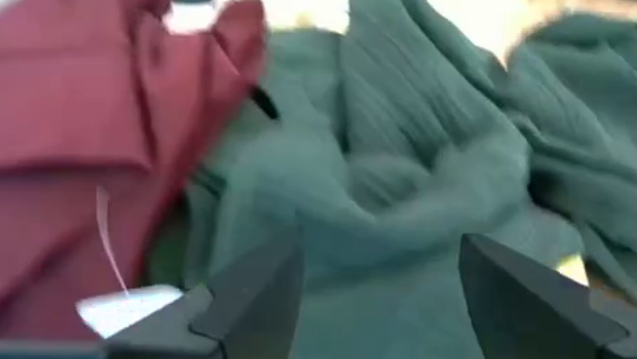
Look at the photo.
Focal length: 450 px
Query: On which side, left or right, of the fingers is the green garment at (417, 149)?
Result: Right, as far as I can tell.
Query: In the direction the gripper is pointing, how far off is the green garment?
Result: 104 mm ahead.
